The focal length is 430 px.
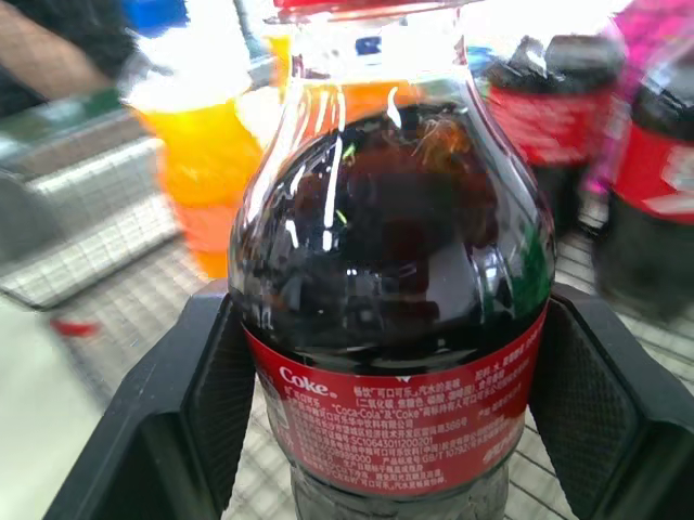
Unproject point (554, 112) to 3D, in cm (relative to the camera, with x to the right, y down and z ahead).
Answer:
(9.5, -6.5, 19.3)

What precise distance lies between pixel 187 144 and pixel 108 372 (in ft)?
0.426

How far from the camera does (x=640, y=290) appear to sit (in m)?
0.206

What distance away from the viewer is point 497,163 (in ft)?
0.221

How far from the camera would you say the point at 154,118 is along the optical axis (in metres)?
0.203

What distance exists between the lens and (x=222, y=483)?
0.218 feet

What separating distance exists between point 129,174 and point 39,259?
3.99 inches

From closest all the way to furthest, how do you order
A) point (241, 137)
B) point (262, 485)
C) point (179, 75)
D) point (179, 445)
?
point (179, 445) → point (262, 485) → point (179, 75) → point (241, 137)

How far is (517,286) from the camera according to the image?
61 mm

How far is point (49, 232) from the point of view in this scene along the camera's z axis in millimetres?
335

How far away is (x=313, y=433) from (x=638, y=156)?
0.572 ft

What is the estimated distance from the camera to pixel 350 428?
6.4 cm

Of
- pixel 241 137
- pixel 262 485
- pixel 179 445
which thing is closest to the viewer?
pixel 179 445

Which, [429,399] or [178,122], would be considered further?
[178,122]

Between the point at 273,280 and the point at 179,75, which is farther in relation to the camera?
the point at 179,75

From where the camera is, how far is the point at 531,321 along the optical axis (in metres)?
0.064

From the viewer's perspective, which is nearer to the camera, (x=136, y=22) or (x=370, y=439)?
(x=370, y=439)

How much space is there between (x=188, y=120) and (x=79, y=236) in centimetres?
20.1

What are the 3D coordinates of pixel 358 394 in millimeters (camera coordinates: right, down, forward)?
(2, 20, 61)

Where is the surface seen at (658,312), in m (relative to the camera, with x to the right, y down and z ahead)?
(0.155, 0.027, 0.210)

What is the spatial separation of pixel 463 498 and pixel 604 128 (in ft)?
0.611

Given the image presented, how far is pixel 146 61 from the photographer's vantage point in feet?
0.657

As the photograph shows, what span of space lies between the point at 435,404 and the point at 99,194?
15.04 inches
